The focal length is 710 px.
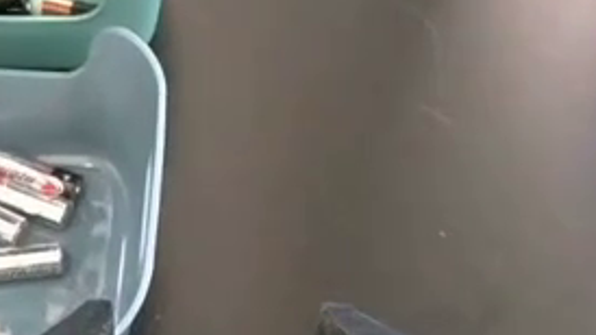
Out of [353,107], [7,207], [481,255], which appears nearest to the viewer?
[7,207]

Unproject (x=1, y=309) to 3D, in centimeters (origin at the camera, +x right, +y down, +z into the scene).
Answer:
(-13.1, 6.3, 29.1)

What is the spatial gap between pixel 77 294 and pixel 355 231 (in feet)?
0.458

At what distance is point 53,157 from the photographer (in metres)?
0.335

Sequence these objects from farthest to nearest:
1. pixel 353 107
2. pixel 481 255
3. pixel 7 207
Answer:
pixel 353 107, pixel 481 255, pixel 7 207

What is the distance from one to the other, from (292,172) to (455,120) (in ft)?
0.326

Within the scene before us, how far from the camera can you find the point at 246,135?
1.253 ft

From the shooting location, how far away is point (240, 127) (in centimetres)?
38.5

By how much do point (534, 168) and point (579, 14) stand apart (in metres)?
0.130

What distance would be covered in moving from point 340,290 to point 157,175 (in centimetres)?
12.3

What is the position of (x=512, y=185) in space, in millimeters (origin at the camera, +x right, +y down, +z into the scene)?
(107, 11, 392)

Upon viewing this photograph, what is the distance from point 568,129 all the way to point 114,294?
264mm

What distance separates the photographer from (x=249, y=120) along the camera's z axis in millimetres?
388

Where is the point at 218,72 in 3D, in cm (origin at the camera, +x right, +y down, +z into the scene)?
(-4.6, -5.3, 40.5)

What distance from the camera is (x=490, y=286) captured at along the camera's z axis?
14.01 inches

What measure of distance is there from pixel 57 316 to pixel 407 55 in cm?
25.4

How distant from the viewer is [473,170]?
1.290 ft

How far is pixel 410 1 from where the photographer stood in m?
0.468

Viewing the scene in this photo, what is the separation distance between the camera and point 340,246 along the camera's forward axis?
0.352 m

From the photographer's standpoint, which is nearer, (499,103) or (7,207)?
(7,207)

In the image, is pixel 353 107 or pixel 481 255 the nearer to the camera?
pixel 481 255

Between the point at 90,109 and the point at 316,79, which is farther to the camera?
the point at 316,79

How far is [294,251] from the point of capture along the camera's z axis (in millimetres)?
347
